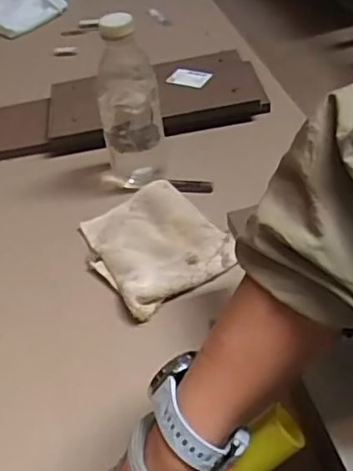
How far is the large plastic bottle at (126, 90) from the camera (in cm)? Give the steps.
Opposite edges: (115, 12), (139, 188)
True span ≈ 22.0 cm
Apparent span = sqrt((139 - 115)^2 + (188 - 12)^2) = 178 px
Focal length ≈ 610 px
Distance = focal length * true span / apparent span = 610 * 22.0 / 178 = 75.4 cm
